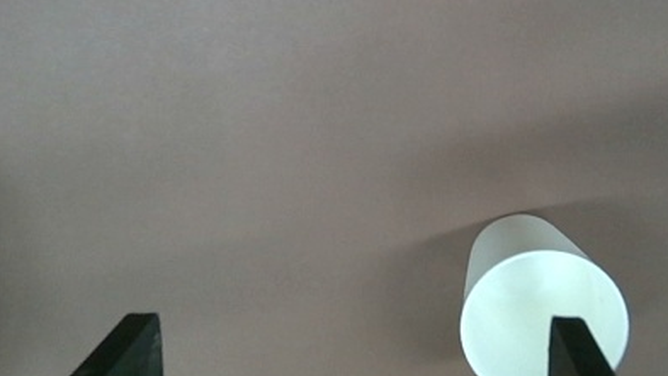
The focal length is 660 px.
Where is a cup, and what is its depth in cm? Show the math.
Position in the image: (529, 274)
Opposite edges: (462, 344), (602, 269)
Span in pixels = √((602 − 462)² + (344 − 269)²) = 159 px
Physical span ≈ 7.1 cm
Depth = focal length × physical span ÷ span in pixels = 660 × 7.1 ÷ 159 = 29.5 cm
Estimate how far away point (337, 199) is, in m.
0.385
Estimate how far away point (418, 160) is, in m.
0.379
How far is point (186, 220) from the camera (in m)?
0.391
